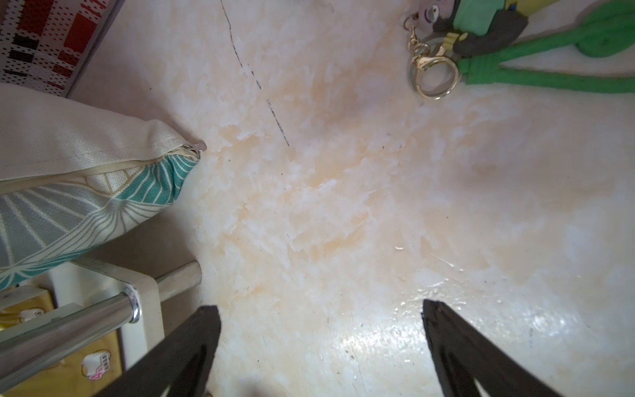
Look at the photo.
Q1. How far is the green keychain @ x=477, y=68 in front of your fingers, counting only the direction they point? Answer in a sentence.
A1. The remaining forward travel before the fingers are even with the green keychain @ x=477, y=68 is 76 millimeters.

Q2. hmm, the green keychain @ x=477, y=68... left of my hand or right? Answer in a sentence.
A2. With respect to the fingers, the green keychain @ x=477, y=68 is located on the right.

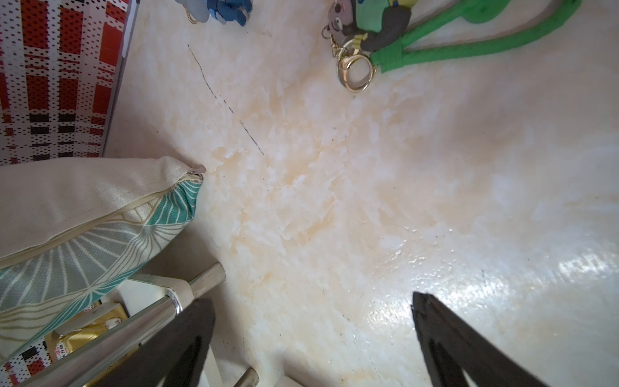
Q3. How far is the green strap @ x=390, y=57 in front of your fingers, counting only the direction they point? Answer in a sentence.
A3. The remaining forward travel before the fingers are even with the green strap @ x=390, y=57 is 95 millimeters.

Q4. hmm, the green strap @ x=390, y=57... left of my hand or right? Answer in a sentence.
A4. With respect to the fingers, the green strap @ x=390, y=57 is located on the right.

